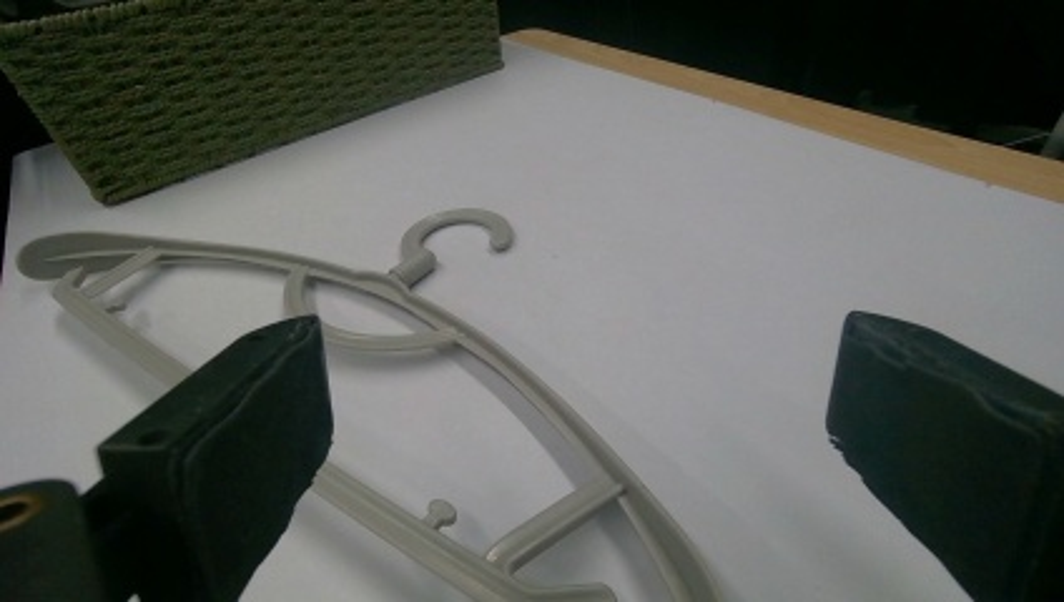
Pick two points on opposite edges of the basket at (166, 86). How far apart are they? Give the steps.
Real span ≈ 37.1 cm
Edge pixels: (38, 117), (497, 34)
Span in the image = √((497 - 38)² + (117 - 34)²) = 466 px
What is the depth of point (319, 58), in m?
0.447
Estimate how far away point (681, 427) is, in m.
0.210
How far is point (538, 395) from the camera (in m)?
0.222
